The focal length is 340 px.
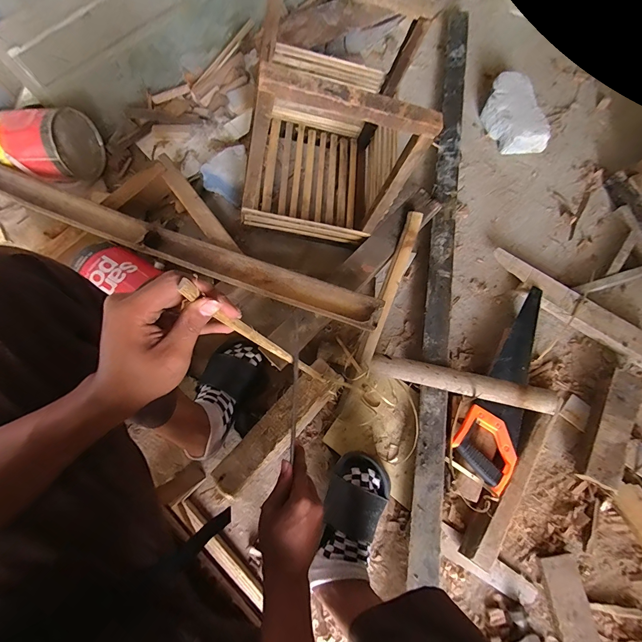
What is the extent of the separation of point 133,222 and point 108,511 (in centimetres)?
55.7

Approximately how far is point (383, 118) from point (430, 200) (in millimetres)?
336

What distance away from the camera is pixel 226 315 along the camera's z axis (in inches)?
11.98

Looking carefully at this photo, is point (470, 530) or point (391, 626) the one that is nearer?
point (391, 626)

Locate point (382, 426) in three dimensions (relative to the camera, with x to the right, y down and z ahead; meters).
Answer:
(0.129, 0.222, 0.710)

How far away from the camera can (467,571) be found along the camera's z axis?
664 mm

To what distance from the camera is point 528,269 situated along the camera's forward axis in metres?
0.79

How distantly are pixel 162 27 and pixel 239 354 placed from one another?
0.88 metres

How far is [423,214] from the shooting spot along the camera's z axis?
0.73 m

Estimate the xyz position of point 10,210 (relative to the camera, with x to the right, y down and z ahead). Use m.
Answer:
(-0.762, -0.272, 0.829)

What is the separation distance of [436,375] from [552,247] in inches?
18.52

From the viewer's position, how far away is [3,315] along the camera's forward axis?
1.127ft

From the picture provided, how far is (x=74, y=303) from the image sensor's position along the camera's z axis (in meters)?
0.38

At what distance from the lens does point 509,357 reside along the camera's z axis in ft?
2.35

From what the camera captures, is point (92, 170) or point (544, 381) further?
point (92, 170)

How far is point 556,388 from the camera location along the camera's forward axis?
2.438 ft

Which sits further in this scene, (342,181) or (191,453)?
(342,181)

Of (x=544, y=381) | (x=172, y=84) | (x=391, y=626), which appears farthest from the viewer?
(x=172, y=84)

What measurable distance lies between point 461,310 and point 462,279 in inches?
3.05

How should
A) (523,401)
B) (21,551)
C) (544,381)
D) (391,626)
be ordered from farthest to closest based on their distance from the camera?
(544,381)
(523,401)
(391,626)
(21,551)

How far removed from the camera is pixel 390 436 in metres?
0.70

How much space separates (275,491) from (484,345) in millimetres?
568

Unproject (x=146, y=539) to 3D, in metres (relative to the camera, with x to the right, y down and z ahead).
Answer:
(-0.209, 0.260, 0.402)
